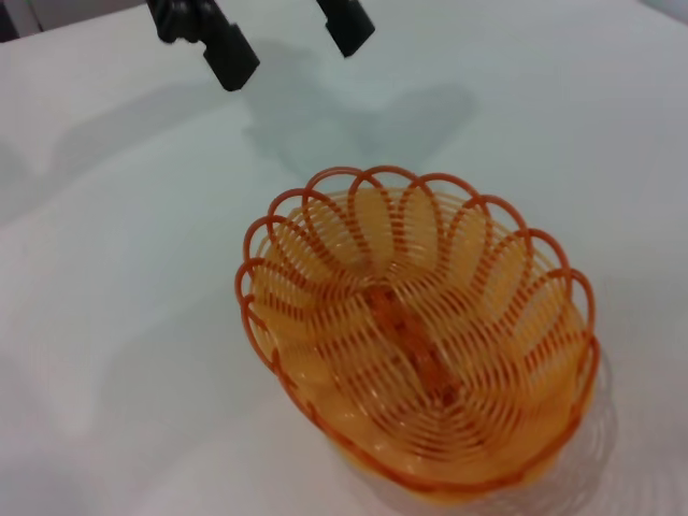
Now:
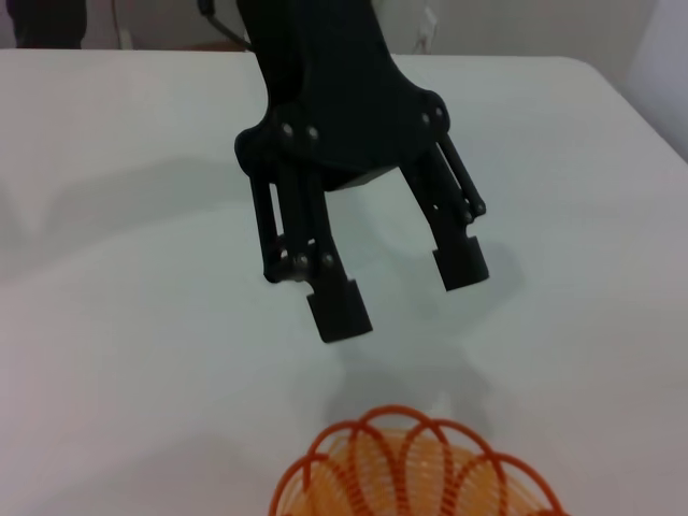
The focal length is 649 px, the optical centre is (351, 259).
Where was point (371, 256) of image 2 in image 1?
[304, 107]
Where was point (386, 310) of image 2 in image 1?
[326, 139]
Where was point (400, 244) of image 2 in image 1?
[327, 93]
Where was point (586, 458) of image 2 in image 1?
[516, 187]
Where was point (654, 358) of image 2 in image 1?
[564, 107]
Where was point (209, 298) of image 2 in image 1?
[173, 172]
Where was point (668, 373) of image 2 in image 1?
[578, 113]
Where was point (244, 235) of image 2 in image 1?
[191, 124]
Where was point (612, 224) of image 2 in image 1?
[512, 26]
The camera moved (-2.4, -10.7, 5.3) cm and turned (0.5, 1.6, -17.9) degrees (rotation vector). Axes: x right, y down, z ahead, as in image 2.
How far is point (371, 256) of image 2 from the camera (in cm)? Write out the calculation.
Same point in image 1: (304, 107)
Lens distortion: small
Corrected for the turn = (304, 107) rotated by (-0.5, -1.6, 17.9) degrees = (334, 103)
Disparity in y = 103 − 256 = -153 px
Pixels from centre = 103 − 259 = -156 px
Depth = (focal length × move down − pixels from centre × move ahead) / disparity = (649 × (-10.7) − (-156) × 5.3) / (-153) = (-6944.3 − (-826.8)) / (-153) = -6117.5 / (-153) = 40.0 cm
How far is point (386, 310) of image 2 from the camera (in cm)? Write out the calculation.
Same point in image 1: (326, 139)
Lens distortion: small
Corrected for the turn = (326, 139) rotated by (-0.5, -1.6, 17.9) degrees = (345, 140)
Disparity in y = 140 − 310 = -170 px
Pixels from centre = 140 − 259 = -119 px
Depth = (focal length × move down − pixels from centre × move ahead) / disparity = (649 × (-10.7) − (-119) × 5.3) / (-170) = (-6944.3 − (-630.7)) / (-170) = -6313.6 / (-170) = 37.1 cm
